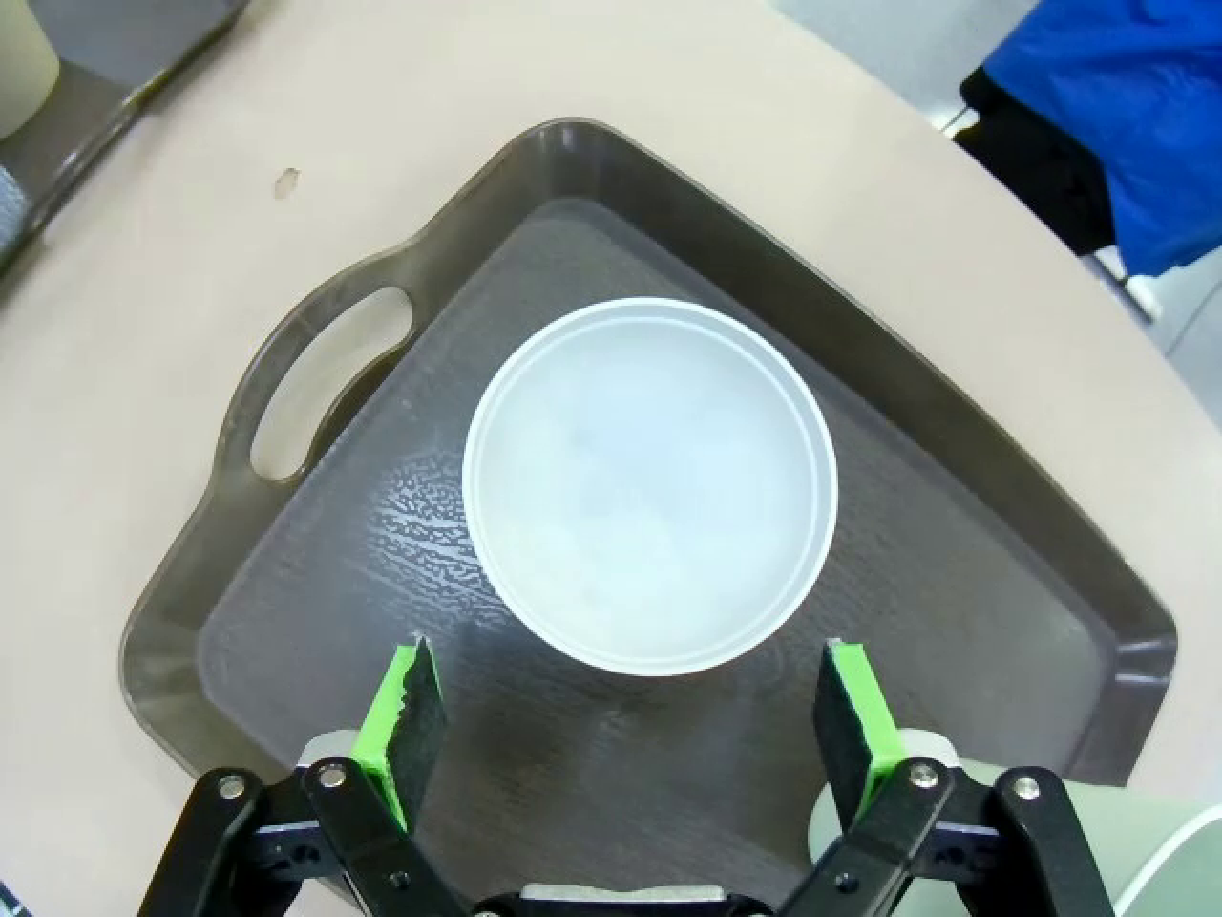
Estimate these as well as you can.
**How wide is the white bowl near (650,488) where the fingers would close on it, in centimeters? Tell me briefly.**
Measured across, the white bowl near (650,488) comes to 11.3 cm.

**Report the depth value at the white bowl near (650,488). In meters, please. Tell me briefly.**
In camera coordinates, the white bowl near (650,488) has a depth of 0.246 m.

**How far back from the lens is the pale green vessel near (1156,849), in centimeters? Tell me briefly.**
Measured from the camera, the pale green vessel near (1156,849) is 9.8 cm away.

